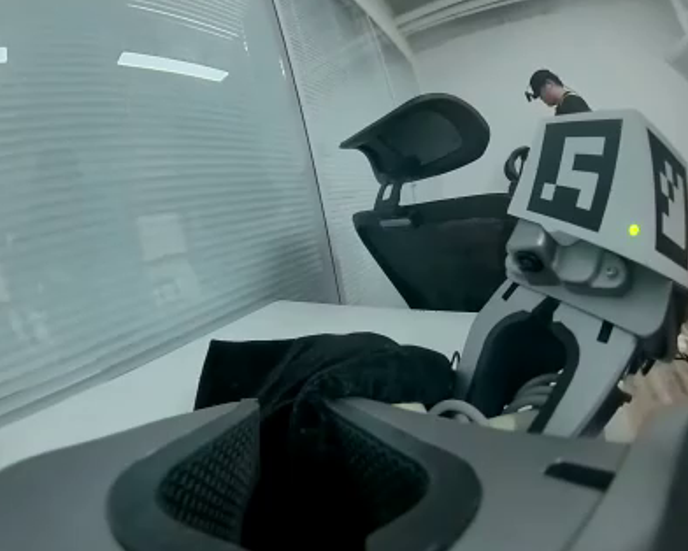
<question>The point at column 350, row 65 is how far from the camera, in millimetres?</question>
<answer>I'd say 1106 mm.</answer>
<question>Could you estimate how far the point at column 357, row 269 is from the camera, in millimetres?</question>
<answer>The point at column 357, row 269 sits about 1019 mm away.</answer>
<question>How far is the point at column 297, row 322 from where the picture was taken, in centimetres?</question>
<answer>Somewhere near 49.4 cm.</answer>
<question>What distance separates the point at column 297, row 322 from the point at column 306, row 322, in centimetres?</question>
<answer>That's roughly 1.8 cm.</answer>
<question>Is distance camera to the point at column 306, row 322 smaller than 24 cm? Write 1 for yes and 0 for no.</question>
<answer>0</answer>
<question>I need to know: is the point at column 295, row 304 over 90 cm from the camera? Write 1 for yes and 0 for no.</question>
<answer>0</answer>
